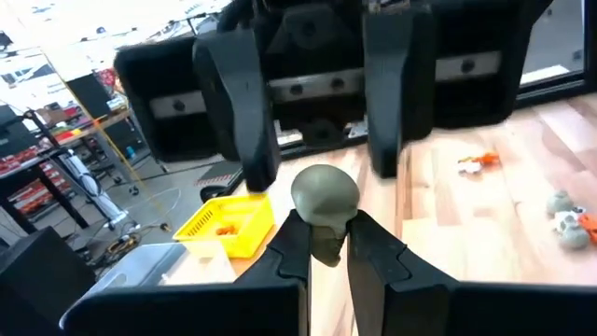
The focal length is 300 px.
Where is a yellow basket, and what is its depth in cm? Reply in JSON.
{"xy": [225, 215], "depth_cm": 59.4}
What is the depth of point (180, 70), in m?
0.143
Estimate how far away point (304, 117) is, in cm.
15.8
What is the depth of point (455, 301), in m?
0.042
